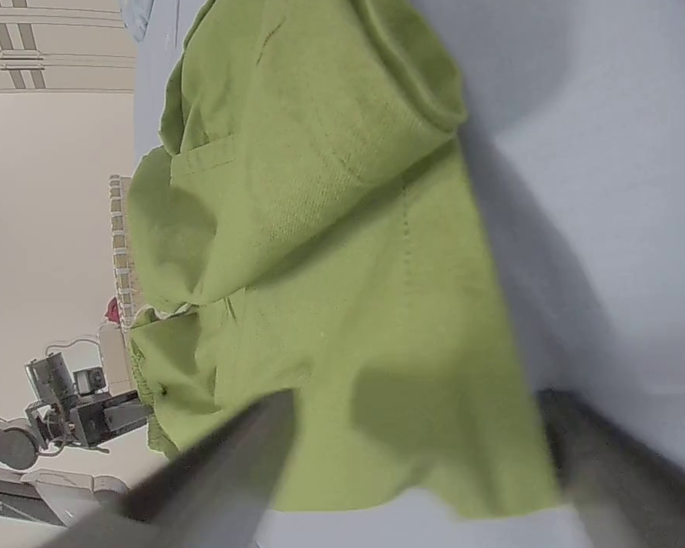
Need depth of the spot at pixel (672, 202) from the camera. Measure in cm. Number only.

4.6

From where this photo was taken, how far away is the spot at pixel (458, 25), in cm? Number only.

7.4

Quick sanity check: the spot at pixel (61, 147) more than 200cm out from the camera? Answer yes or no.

yes

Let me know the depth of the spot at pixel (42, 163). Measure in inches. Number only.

101.8

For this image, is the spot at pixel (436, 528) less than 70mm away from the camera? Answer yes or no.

no

